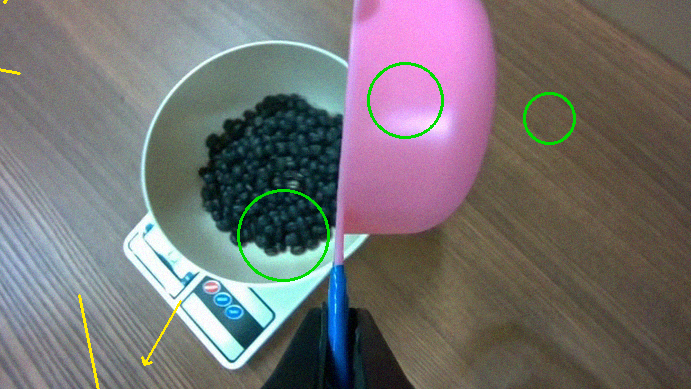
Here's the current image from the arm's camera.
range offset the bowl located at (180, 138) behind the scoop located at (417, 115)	177 millimetres
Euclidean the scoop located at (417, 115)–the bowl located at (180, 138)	226 millimetres
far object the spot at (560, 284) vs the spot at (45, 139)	the spot at (45, 139)
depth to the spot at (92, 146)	357 millimetres
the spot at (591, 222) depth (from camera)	319 millimetres
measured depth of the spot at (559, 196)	325 millimetres
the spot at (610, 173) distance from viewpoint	327 millimetres
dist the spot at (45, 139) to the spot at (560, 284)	506 millimetres
